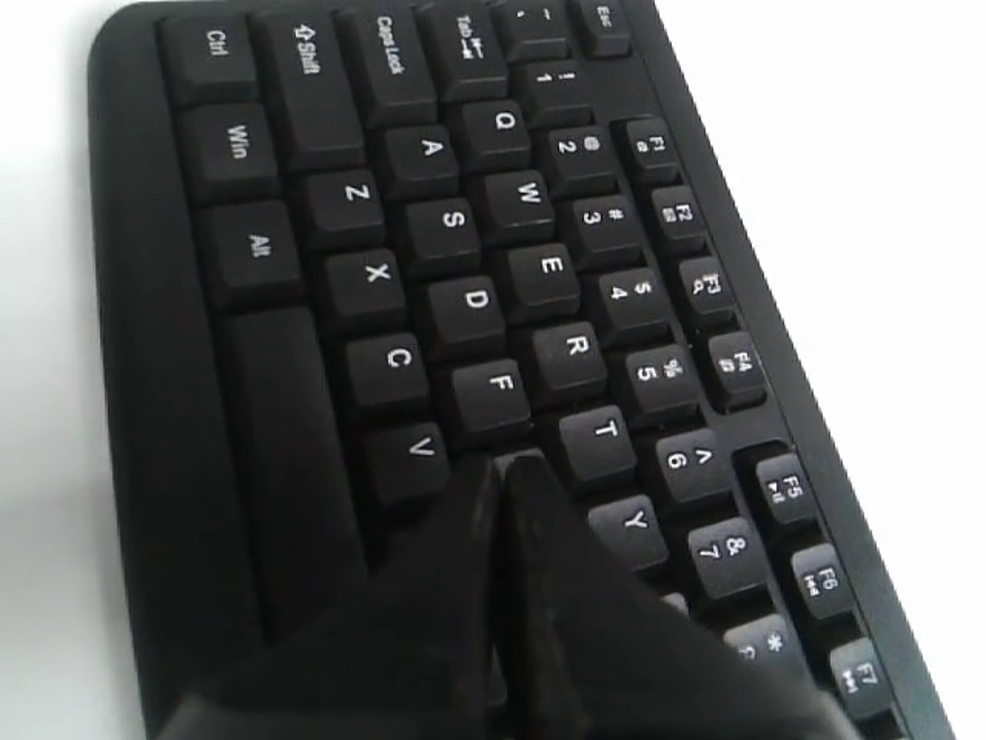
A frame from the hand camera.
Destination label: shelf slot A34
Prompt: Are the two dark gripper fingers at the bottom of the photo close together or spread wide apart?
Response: Close together

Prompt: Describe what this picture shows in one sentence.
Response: A black computer keyboard with white lettering lies on a white surface, seen from above with dark gripper fingers reaching over its keys.

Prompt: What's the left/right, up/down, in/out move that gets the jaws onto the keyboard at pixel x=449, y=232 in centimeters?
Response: 1.0 cm to the left; 3.8 cm up; 6.0 cm forward

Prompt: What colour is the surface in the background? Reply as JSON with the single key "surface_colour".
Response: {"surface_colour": "white"}

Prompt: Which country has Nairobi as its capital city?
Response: Kenya

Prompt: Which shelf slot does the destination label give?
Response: Slot A34

